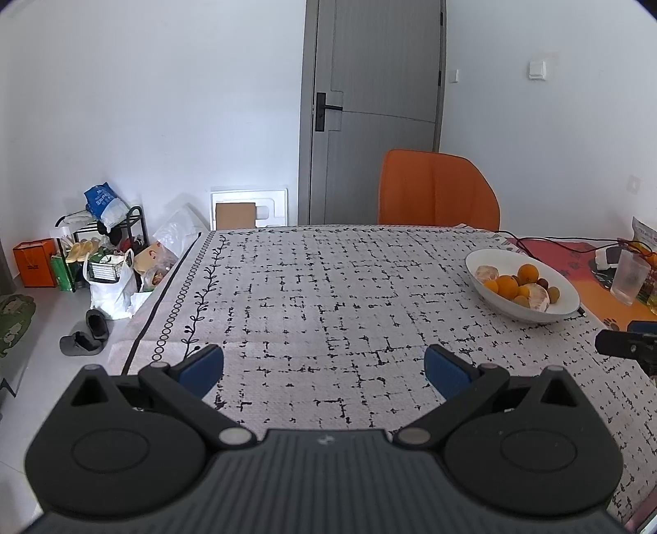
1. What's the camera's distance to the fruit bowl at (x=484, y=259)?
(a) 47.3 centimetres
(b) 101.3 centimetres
a
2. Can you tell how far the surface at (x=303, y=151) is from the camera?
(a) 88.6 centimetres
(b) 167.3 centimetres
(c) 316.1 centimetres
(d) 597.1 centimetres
b
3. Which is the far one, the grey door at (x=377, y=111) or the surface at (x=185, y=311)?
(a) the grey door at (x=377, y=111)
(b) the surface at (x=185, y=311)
a
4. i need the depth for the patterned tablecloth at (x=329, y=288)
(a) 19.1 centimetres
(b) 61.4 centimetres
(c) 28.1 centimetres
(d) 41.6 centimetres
d
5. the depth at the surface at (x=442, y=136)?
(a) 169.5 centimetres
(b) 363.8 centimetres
a
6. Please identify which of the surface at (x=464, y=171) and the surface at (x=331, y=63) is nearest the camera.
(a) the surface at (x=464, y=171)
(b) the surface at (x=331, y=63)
a
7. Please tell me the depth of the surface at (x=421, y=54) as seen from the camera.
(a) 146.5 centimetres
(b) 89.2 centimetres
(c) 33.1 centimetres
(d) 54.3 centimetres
a
